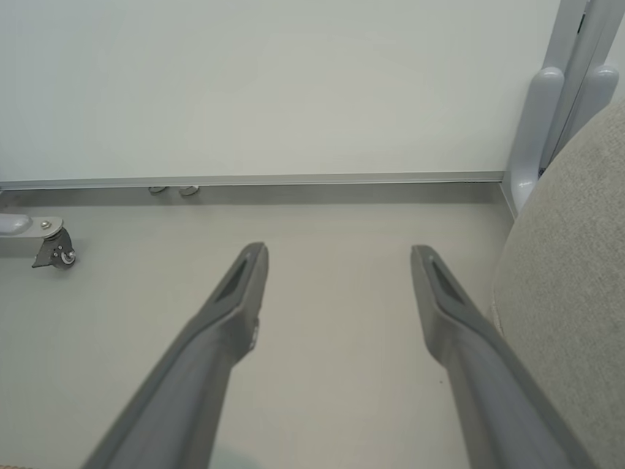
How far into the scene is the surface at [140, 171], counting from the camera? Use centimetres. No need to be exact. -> Roughly 63 cm.
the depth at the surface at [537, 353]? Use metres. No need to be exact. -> Roughly 0.24 m.
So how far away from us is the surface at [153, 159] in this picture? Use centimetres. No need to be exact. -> Roughly 61 cm.
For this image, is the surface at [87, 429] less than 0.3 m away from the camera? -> No.
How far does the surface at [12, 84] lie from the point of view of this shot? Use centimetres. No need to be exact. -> Roughly 54 cm.
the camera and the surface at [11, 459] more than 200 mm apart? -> Yes.
